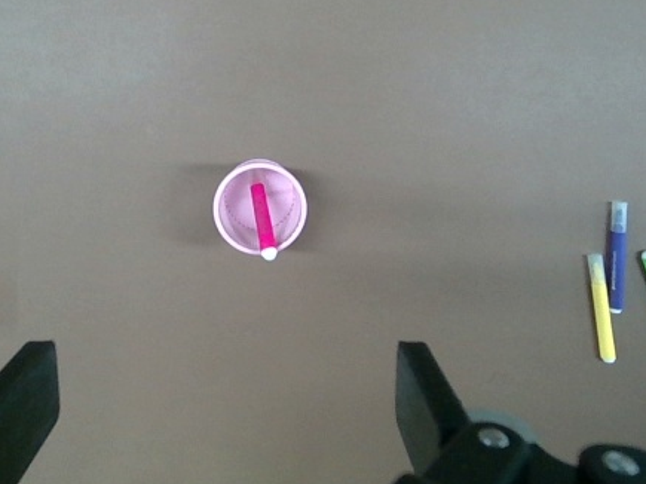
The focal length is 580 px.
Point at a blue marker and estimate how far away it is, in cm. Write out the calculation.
Position in the image: (618, 208)
Opposite edges: (615, 312), (617, 201)
Size in the image = √((617 − 615)² + (312 − 201)²) = 111 px
True size ≈ 12.9 cm
Distance = focal length × true size / size in the image = 580 × 12.9 / 111 = 67.4 cm
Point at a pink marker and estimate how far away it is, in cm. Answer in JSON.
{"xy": [262, 208], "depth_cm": 57.3}
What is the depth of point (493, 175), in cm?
66.0
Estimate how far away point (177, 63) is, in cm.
64.1
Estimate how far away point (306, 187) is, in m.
0.656
